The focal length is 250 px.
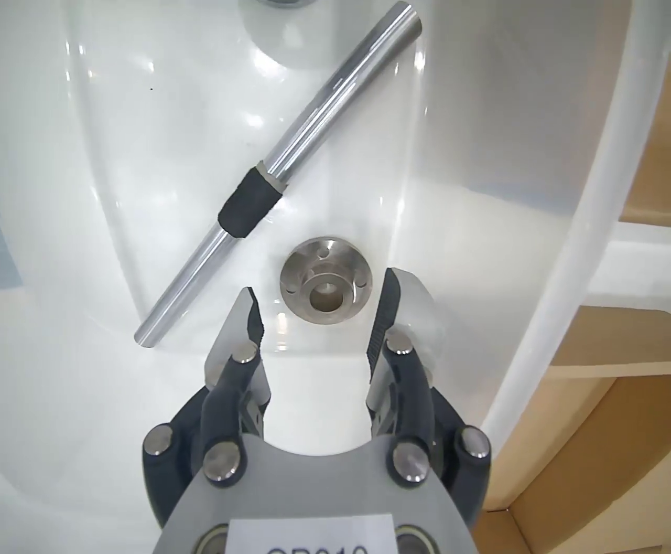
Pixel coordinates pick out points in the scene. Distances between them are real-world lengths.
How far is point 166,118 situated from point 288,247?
100mm

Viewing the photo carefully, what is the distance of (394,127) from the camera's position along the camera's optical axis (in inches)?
5.45

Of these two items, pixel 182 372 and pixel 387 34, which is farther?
pixel 182 372

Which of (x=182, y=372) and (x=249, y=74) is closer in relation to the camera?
(x=249, y=74)

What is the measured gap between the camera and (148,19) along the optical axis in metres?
0.12

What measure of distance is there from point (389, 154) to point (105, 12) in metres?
0.17

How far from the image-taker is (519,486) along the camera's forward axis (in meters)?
0.27

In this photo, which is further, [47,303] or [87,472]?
[87,472]

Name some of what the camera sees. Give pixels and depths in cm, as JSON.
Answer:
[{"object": "round metal flange", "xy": [325, 286], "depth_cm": 16.2}, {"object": "long steel rod", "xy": [283, 168], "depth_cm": 13.3}]

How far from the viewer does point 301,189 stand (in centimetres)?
15.5

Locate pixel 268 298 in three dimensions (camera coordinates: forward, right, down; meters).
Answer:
(0.181, -0.043, 0.019)

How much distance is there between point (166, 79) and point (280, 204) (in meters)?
0.09

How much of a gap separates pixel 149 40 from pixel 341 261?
0.519ft

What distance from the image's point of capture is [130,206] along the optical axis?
0.506 ft

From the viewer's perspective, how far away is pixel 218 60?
128mm

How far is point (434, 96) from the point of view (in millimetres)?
129

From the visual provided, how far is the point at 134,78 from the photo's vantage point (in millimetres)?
129

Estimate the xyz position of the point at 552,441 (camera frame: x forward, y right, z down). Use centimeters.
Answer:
(24.4, 23.3, 17.5)
